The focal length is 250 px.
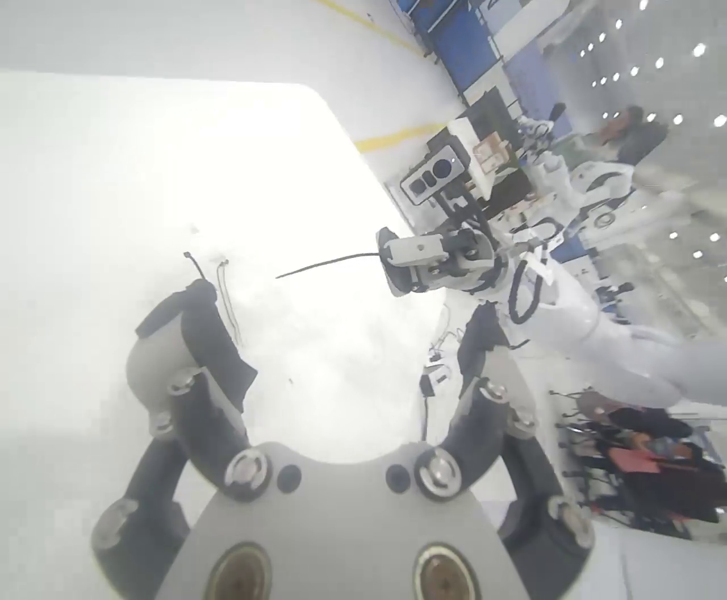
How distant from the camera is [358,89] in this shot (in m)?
2.35

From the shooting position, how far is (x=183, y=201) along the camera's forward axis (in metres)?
0.29

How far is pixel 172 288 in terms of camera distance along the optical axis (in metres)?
0.26

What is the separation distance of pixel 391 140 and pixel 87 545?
9.537ft

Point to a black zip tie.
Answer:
[319, 264]

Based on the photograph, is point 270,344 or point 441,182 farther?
point 270,344

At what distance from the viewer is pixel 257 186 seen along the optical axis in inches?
14.72

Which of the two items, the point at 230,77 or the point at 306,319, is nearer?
the point at 306,319

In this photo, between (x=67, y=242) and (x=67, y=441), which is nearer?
(x=67, y=441)

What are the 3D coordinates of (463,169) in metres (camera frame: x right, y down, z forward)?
(0.109, -0.123, 0.242)

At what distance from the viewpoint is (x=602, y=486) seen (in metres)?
2.80

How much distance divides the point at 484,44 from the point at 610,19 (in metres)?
1.85

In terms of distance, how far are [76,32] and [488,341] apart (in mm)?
1606

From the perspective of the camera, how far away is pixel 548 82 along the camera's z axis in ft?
14.44

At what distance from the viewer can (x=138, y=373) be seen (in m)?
0.07

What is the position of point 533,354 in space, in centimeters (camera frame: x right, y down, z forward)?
(249.4, 76.0, 343.5)

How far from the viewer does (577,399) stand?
3132 millimetres

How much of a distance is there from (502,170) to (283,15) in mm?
2058
